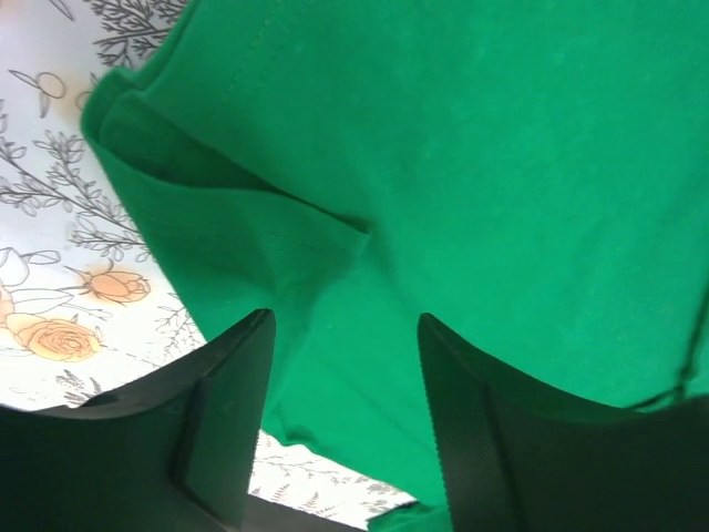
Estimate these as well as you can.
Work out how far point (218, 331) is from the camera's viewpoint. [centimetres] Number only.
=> 17.0
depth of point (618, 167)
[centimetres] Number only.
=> 15.7
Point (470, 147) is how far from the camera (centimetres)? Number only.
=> 13.9
